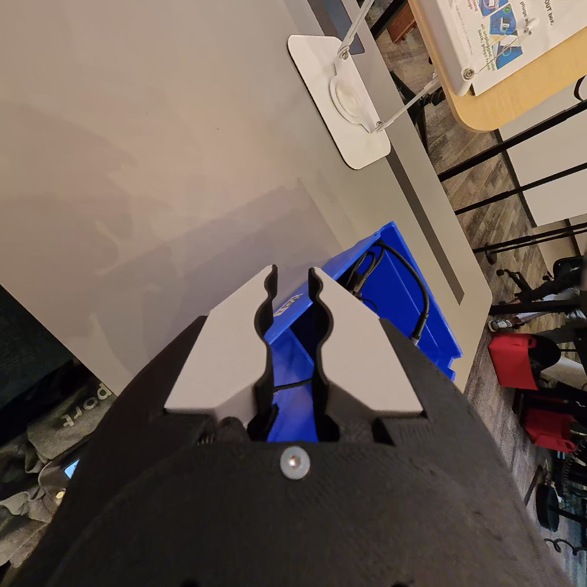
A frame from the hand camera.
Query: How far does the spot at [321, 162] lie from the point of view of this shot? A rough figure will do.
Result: The spot at [321, 162] sits about 0.39 metres away.
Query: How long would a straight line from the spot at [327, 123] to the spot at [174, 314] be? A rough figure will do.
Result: 0.38 metres or so.
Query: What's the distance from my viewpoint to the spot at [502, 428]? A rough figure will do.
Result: About 2.22 metres from the camera.
